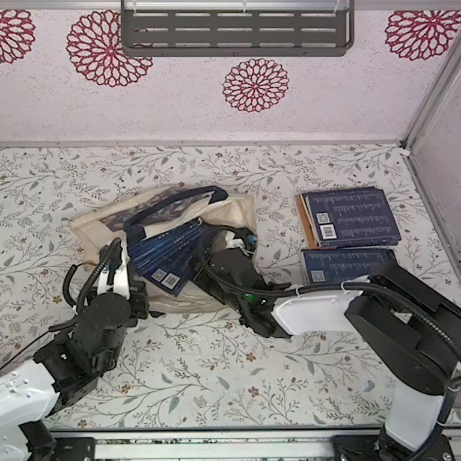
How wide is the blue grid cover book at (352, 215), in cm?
13.4
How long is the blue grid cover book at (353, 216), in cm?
18.9
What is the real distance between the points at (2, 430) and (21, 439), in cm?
11.9
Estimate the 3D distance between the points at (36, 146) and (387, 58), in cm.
93.4
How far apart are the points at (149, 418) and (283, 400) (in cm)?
24.7
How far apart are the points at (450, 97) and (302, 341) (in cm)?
71.9
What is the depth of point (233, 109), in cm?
120.6
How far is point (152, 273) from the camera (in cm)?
96.0
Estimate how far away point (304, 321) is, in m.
0.642
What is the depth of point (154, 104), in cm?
117.8
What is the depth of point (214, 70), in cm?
111.0
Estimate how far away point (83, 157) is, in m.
1.214
